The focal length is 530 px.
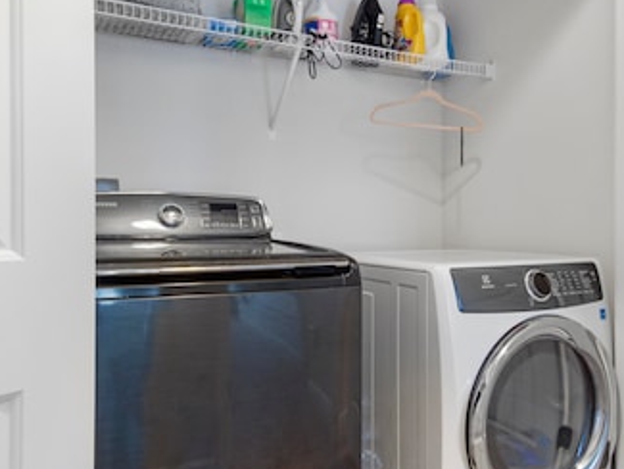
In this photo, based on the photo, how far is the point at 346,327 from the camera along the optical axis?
1.23 meters

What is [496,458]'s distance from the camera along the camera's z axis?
1.48 metres

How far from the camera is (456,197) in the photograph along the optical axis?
8.11ft

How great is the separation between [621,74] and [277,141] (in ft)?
3.98

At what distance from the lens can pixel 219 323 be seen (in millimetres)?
1087

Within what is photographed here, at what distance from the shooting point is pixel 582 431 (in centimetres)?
163

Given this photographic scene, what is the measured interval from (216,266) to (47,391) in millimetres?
418

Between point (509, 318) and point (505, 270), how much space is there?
0.14 metres

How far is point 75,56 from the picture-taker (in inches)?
32.3

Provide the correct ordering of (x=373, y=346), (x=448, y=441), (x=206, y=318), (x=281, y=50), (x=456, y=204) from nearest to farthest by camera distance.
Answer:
(x=206, y=318), (x=448, y=441), (x=373, y=346), (x=281, y=50), (x=456, y=204)

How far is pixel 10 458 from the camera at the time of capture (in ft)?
2.42

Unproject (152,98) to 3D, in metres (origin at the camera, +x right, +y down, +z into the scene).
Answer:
(-0.57, -0.48, 1.94)

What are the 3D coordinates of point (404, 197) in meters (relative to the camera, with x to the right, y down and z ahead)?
(0.42, -0.17, 2.45)

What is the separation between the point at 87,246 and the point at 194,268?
273 millimetres

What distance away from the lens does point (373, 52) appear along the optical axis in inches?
82.1

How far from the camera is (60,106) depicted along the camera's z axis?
2.61 ft

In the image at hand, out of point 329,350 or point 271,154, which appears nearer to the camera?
point 329,350

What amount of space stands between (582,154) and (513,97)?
41 cm

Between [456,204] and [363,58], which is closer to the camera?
[363,58]

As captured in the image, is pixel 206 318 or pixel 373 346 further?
pixel 373 346

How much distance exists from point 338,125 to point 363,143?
0.47 feet

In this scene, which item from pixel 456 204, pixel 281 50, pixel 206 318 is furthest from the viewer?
pixel 456 204

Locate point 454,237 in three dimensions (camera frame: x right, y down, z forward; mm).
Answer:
(663, 17, 2475)
